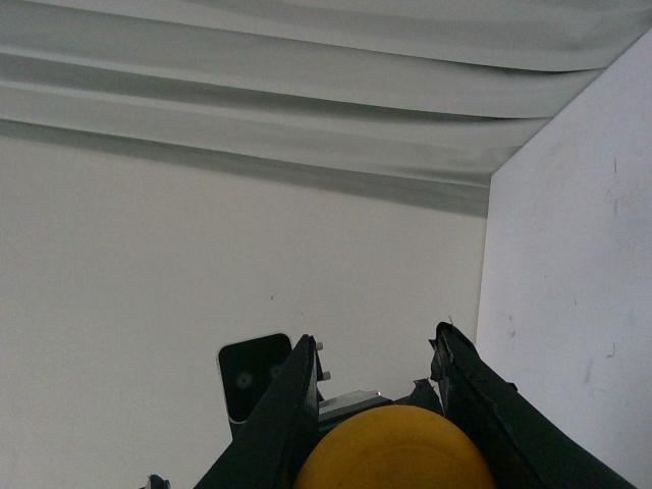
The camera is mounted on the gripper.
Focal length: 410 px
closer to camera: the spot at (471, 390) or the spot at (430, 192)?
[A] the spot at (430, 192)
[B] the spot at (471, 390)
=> [B] the spot at (471, 390)
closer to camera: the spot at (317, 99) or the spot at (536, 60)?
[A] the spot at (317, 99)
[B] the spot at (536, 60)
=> [B] the spot at (536, 60)
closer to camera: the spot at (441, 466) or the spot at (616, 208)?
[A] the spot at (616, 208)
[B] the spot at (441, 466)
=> [B] the spot at (441, 466)
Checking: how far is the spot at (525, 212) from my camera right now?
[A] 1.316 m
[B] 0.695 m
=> [B] 0.695 m
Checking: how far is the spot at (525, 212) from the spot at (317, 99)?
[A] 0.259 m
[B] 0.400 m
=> [B] 0.400 m
